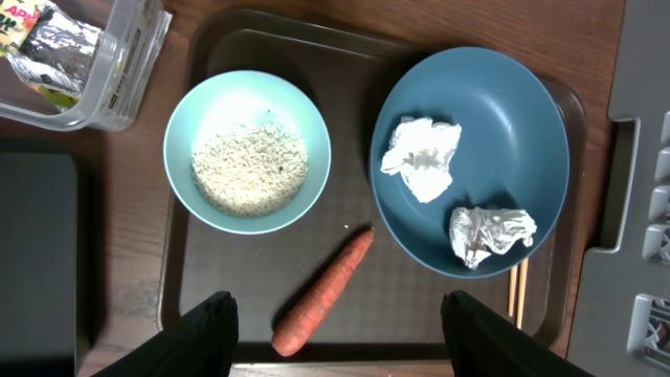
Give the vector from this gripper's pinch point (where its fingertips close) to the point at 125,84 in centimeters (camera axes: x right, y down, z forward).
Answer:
(-13.7, -10.2, 12.4)

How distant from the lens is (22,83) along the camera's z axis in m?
0.253

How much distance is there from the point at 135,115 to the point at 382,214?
21.5 centimetres

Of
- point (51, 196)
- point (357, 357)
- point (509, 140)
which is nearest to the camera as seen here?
point (51, 196)

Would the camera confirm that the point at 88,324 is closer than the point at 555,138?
Yes

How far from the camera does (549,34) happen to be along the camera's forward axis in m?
0.374

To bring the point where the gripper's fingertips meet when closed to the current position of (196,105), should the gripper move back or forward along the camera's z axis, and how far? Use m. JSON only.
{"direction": "forward", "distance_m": 0.156}

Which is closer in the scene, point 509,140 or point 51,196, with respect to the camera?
point 51,196

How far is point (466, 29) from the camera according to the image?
34.8cm

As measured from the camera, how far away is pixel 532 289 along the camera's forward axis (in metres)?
0.370

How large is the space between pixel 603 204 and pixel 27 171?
56.6 centimetres

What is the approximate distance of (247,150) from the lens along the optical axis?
0.920 feet

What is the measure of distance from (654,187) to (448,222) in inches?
8.28

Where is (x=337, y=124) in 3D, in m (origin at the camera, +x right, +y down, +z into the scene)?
(0.000, -0.060, 0.314)

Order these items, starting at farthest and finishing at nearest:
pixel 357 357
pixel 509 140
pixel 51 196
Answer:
pixel 509 140, pixel 357 357, pixel 51 196

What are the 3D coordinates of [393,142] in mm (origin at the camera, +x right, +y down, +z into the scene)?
(49, -41, 302)

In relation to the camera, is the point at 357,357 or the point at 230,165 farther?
the point at 357,357

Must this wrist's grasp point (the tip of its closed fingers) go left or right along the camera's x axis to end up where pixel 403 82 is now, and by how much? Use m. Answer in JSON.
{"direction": "right", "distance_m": 0.055}

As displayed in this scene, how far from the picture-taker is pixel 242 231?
0.830ft

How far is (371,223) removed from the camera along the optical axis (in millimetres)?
324

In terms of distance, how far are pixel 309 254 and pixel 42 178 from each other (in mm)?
218

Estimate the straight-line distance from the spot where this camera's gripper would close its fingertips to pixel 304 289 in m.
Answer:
0.223

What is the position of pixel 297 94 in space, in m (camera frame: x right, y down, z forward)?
(-0.030, -0.072, 0.259)

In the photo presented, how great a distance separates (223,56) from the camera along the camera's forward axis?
0.947 ft

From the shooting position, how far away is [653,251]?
33.4cm

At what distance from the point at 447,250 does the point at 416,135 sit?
0.114m

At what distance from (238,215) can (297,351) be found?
137 mm
